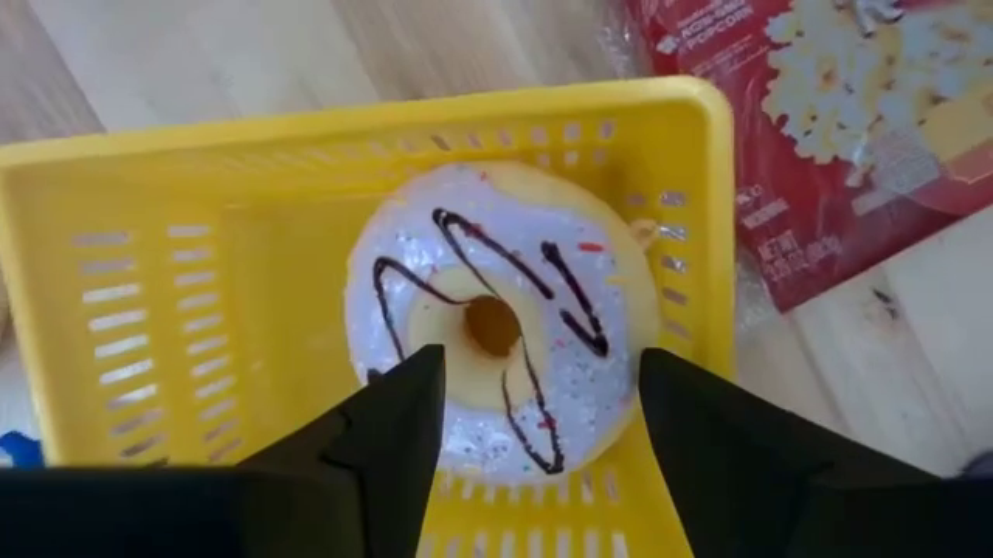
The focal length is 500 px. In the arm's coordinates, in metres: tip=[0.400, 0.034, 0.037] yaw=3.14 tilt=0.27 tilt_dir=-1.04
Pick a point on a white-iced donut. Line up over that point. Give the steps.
White-iced donut: pixel (505, 335)
Where the gripper would land: (546, 362)
Gap right in the picture: about -0.012 m
Gap up in the picture: about 0.002 m
Picture right, in the arm's axes = (cos(yaw), sin(yaw)) = (cos(3.14), sin(3.14)) = (-1.000, 0.002)
Picture up, in the arm's axes = (-sin(yaw), cos(yaw)) = (-0.002, -1.000)
Move = gap right * picture right + gap up * picture up = -0.012 * (-1.000, 0.002) + 0.002 * (-0.002, -1.000) = (0.012, -0.002) m
Target = tip + move = (0.400, 0.034) + (0.012, -0.002) = (0.412, 0.032) m
Length of the move = sqrt(0.012^2 + (-0.002)^2) = 0.012 m
Already lined up (within 0.02 m)? 0.012 < 0.02, so yes
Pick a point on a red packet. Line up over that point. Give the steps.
Red packet: pixel (821, 107)
Where the gripper would land: (546, 362)
Gap right in the picture: about 0.067 m
Gap up in the picture: about 0.059 m
Picture right, in the arm's axes = (cos(yaw), sin(yaw)) = (cos(3.14), sin(3.14)) = (-1.000, 0.002)
Picture up, in the arm's axes = (-sin(yaw), cos(yaw)) = (-0.002, -1.000)
Move = gap right * picture right + gap up * picture up = 0.067 * (-1.000, 0.002) + 0.059 * (-0.002, -1.000) = (-0.067, -0.059) m
Target = tip + move = (0.400, 0.034) + (-0.067, -0.059) = (0.333, -0.025) m
Length of the move = sqrt((-0.067)^2 + (-0.059)^2) = 0.089 m
Already lined up (within 0.02 m)? 0.089 >= 0.02, so no
